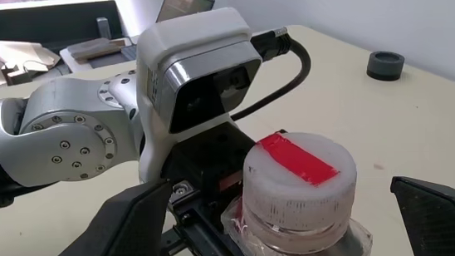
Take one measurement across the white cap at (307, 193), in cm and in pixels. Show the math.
True size ≈ 4.0 cm
Endpoints: (243, 193), (354, 193)
Size in pixels = 354 − 243 = 111 px
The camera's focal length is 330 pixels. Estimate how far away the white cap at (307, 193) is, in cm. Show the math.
Depth = focal length × true size / size in pixels = 330 × 4.0 / 111 = 11.9 cm
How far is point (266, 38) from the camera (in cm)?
15.9
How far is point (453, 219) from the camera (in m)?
0.074
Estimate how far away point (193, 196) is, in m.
0.162
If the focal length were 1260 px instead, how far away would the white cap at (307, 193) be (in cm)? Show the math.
Depth = focal length × true size / size in pixels = 1260 × 4.0 / 111 = 45.4 cm
